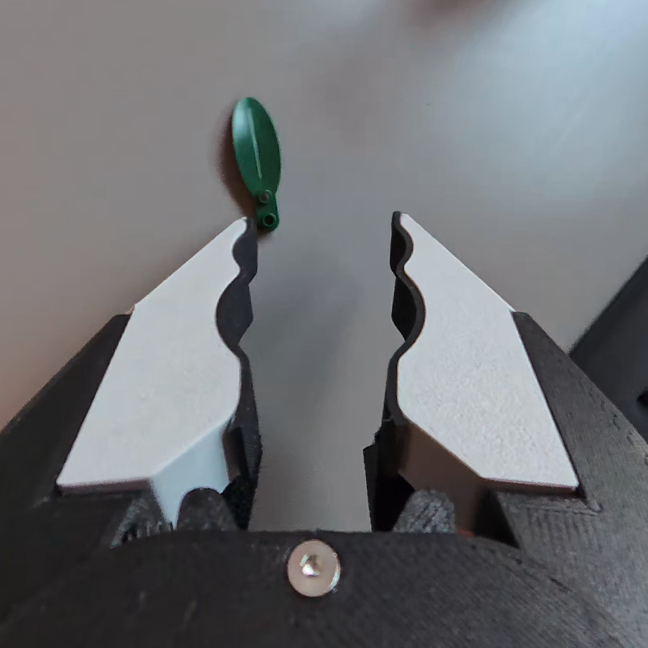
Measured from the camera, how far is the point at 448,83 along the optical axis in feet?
0.554

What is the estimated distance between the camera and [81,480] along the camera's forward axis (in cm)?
6.7

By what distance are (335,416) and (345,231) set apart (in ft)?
0.226

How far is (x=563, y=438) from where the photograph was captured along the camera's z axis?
7.1cm

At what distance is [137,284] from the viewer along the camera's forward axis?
14.5 cm

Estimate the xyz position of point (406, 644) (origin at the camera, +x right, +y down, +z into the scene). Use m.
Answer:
(0.008, 0.031, 0.050)

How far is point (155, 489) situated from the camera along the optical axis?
2.65 inches

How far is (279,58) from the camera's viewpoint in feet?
0.487

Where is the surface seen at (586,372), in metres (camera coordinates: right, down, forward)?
(0.109, 0.017, 0.189)

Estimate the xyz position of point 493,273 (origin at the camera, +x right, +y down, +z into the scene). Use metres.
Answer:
(0.072, -0.023, 0.184)

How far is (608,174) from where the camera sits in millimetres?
197

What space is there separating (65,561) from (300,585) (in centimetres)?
2.9

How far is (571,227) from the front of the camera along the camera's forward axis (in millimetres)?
194

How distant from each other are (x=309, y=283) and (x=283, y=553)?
11.4 centimetres

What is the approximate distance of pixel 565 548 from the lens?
6.0 cm
